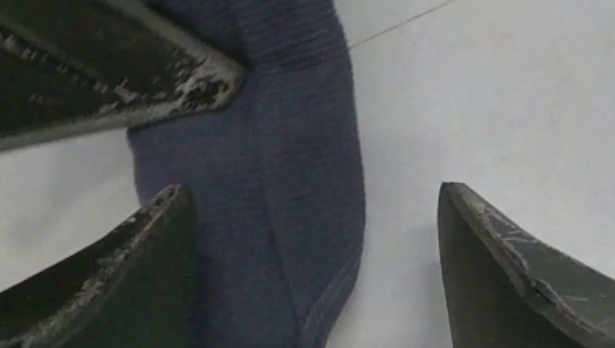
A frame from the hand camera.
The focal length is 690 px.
lens-to-navy underwear at <274, 161> distance: 6.9 in
lens-to-pixel <396, 83> distance: 7.1 in
lens-to-pixel <89, 37> distance: 6.7 in
